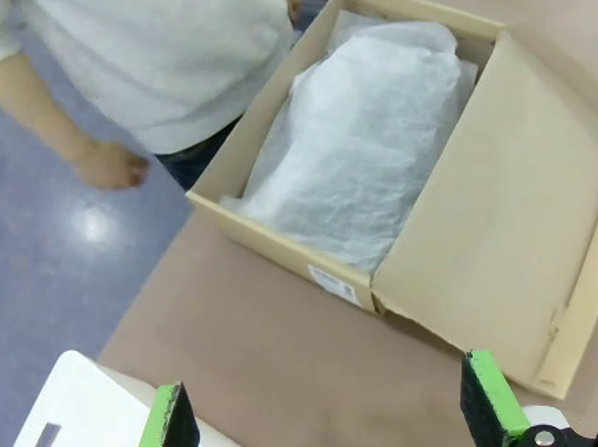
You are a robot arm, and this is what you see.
lens-to-box near x=290, y=256 distance: 0.486 metres
the spot at pixel x=504, y=125 distance from viewpoint: 0.467 metres
the spot at pixel x=467, y=87 camera distance: 0.546 metres
d(the spot at pixel x=188, y=58, the box near x=290, y=256): 0.311 metres
viewer distance to the spot at pixel x=188, y=58: 0.617 metres
the spot at pixel x=561, y=212 ↔ the spot at pixel x=504, y=125 distance: 0.112 metres
the spot at pixel x=448, y=388 to the spot at pixel x=467, y=87 straight line: 0.338 metres
